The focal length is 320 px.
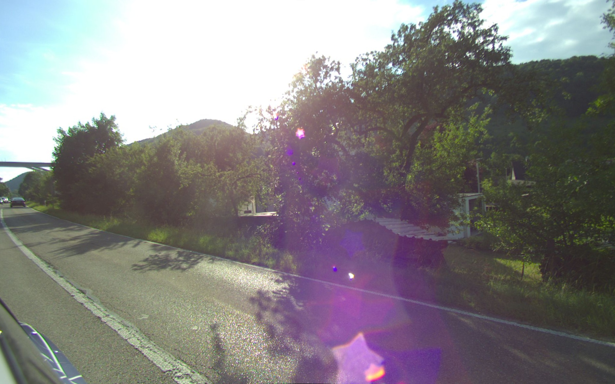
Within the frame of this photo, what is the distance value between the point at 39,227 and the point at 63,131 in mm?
15462

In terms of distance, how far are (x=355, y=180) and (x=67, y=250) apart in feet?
26.9

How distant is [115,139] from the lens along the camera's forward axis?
29.7 m

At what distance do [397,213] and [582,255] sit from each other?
218 inches

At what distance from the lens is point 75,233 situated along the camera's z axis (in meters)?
13.4

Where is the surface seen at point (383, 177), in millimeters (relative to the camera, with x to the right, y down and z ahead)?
(2400, -388, 9546)

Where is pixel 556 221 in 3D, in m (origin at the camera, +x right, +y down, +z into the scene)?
(4.47, 0.53, 5.64)

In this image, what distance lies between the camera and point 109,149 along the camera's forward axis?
95.4ft

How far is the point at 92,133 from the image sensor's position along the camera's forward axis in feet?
93.9

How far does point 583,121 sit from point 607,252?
235 cm

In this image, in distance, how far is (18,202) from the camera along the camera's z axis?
45719 millimetres

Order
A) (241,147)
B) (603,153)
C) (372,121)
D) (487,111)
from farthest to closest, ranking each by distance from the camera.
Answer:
1. (241,147)
2. (487,111)
3. (372,121)
4. (603,153)

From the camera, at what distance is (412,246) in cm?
781

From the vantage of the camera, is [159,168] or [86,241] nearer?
[86,241]

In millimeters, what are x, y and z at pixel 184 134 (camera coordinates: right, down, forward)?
(-8509, -3939, 23027)

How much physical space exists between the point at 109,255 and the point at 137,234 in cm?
408

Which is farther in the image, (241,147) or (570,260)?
(241,147)

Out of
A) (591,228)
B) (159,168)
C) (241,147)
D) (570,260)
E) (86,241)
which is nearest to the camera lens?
(591,228)

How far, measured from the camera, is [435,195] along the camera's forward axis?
33.0ft

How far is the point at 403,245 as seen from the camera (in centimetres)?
797

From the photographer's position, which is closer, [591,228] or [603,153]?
[591,228]

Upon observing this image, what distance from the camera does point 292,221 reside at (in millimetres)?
9773

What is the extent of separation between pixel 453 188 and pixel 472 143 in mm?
1788
